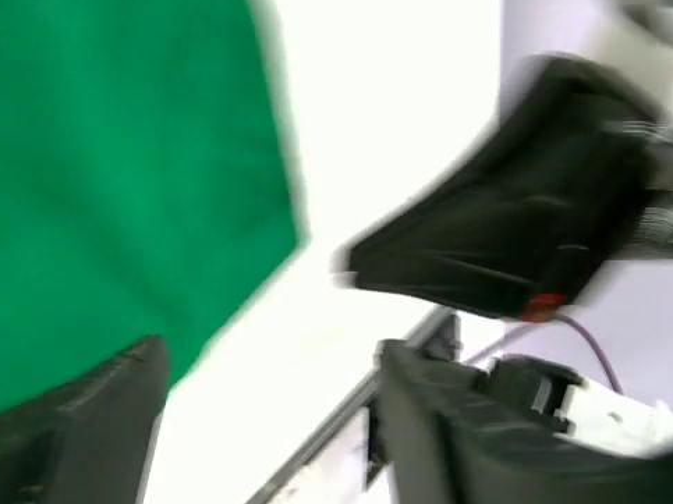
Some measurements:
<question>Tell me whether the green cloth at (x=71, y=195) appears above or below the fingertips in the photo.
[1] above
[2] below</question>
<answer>1</answer>
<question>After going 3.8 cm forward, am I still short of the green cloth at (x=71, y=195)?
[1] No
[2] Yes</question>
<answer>2</answer>
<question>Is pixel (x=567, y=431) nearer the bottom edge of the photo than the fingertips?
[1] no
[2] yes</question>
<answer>2</answer>
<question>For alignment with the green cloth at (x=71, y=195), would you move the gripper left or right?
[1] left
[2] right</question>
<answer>1</answer>
